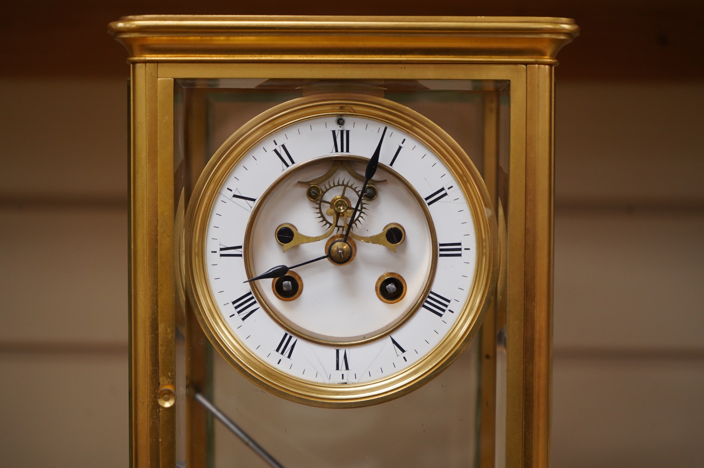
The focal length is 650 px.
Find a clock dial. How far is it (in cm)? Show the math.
Location: (339, 273)
Edges: (193, 210), (484, 286)
Apparent span = √((484 - 193)² + (286 - 210)²) = 301 px
True span ≈ 11.9 cm
Depth = focal length · true span / apparent span = 650 · 11.9 / 301 = 25.7 cm
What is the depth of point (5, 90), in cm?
34.9
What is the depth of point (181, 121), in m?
0.259
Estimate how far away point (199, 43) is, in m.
0.250
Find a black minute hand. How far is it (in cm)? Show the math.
Location: (367, 179)
Edges: (344, 239), (385, 126)
Apparent span = √((385 - 344)² + (239 - 126)²) = 120 px
True span ≈ 4.7 cm
Depth = focal length · true span / apparent span = 650 · 4.7 / 120 = 25.5 cm
